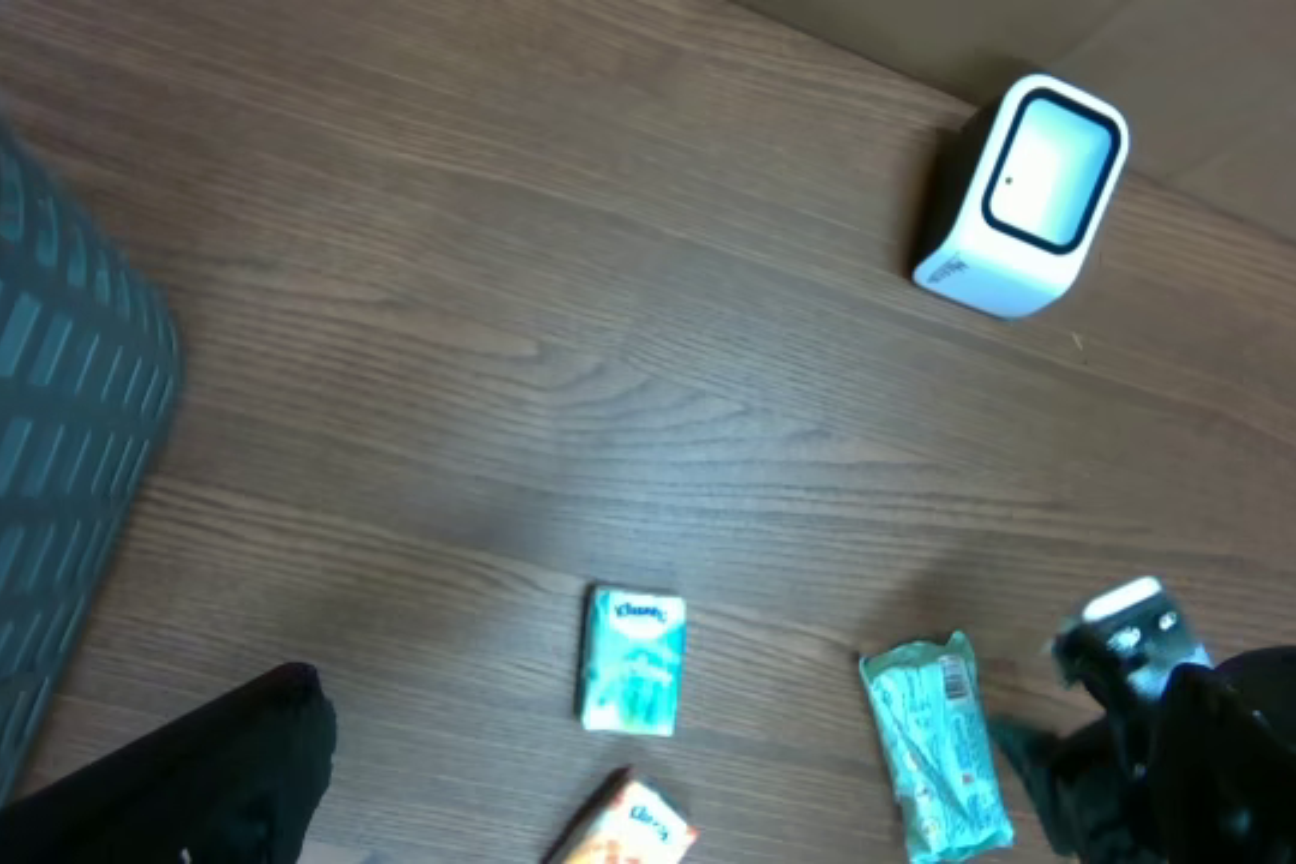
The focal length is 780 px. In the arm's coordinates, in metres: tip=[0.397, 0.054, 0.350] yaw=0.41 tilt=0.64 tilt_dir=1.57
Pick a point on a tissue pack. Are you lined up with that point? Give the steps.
Tissue pack: at (634, 658)
Where the gripper would land if it went straight down: (525, 566)
Gap right in the picture ≈ 0.057 m
Gap up in the picture ≈ -0.048 m
Picture right, in the arm's axes = (cos(yaw), sin(yaw)) = (cos(0.41), sin(0.41)) = (0.917, 0.399)
Picture up, in the arm's axes = (-sin(yaw), cos(yaw)) = (-0.399, 0.917)
Move = gap right × picture right + gap up × picture up = 0.057 × (0.917, 0.399) + (-0.048) × (-0.399, 0.917) = (0.071, -0.021) m
New position = tip + move = (0.397, 0.054) + (0.071, -0.021) = (0.468, 0.033) m
Distance to move = √(0.071² + (-0.021)²) = 0.074 m
Lined up (within 0.02 m)? 0.074 ≥ 0.02, so no
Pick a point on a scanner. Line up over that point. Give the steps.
Scanner: at (1028, 198)
Where the gripper would land if it went straight down: (525, 566)
Gap right in the picture ≈ 0.278 m
Gap up in the picture ≈ 0.218 m
Picture right, in the arm's axes = (cos(yaw), sin(yaw)) = (cos(0.41), sin(0.41)) = (0.917, 0.399)
Picture up, in the arm's axes = (-sin(yaw), cos(yaw)) = (-0.399, 0.917)
Move = gap right × picture right + gap up × picture up = 0.278 × (0.917, 0.399) + 0.218 × (-0.399, 0.917) = (0.168, 0.311) m
New position = tip + move = (0.397, 0.054) + (0.168, 0.311) = (0.565, 0.365) m
Distance to move = √(0.168² + 0.311²) = 0.353 m
Lined up already (within 0.02 m)? 0.353 ≥ 0.02, so no
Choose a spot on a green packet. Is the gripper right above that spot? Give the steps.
Green packet: at (939, 750)
Where the gripper would land if it went straight down: (525, 566)
Gap right in the picture ≈ 0.237 m
Gap up in the picture ≈ -0.105 m
Picture right, in the arm's axes = (cos(yaw), sin(yaw)) = (cos(0.41), sin(0.41)) = (0.917, 0.399)
Picture up, in the arm's axes = (-sin(yaw), cos(yaw)) = (-0.399, 0.917)
Move = gap right × picture right + gap up × picture up = 0.237 × (0.917, 0.399) + (-0.105) × (-0.399, 0.917) = (0.259, -0.002) m
New position = tip + move = (0.397, 0.054) + (0.259, -0.002) = (0.656, 0.052) m
Distance to move = √(0.259² + (-0.002)²) = 0.259 m
Lined up (within 0.02 m)? 0.259 ≥ 0.02, so no
